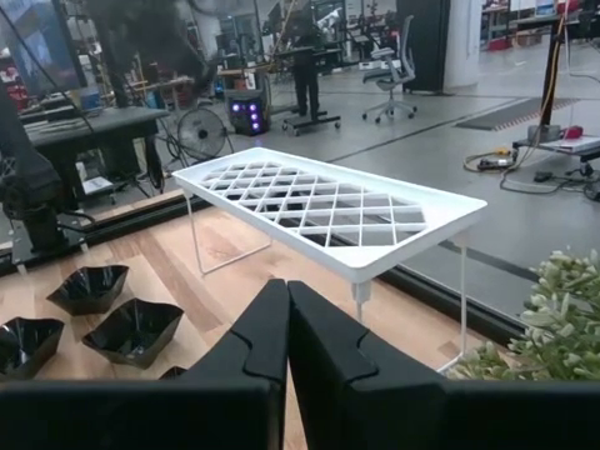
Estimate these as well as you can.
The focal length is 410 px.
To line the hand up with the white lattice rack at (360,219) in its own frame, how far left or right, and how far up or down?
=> Right: 3.2 in and down: 2.2 in
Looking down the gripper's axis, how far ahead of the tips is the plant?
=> 0.7 in
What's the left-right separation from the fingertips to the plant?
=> Right: 4.0 in
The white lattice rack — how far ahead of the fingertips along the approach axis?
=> 8.6 in
